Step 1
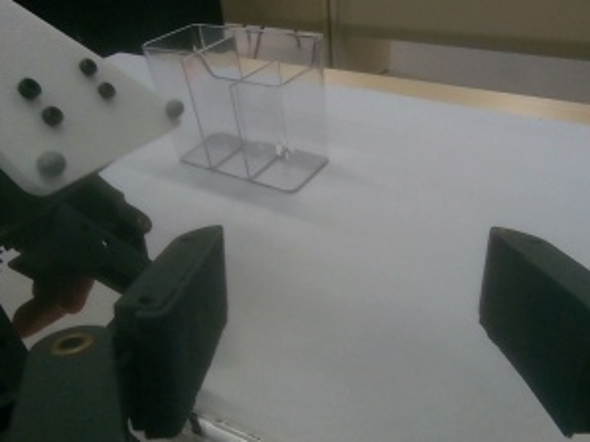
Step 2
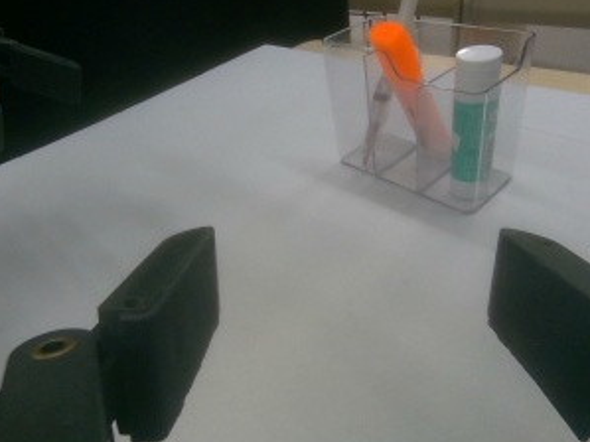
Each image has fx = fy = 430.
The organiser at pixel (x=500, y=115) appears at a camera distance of 9.9 in.
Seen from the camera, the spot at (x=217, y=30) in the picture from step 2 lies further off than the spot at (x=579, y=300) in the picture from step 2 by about 47.6 in.
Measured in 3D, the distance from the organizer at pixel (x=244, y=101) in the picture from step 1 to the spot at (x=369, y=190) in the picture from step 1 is 4.5 in.
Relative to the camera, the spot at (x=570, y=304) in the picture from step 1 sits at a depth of 2.7 in.
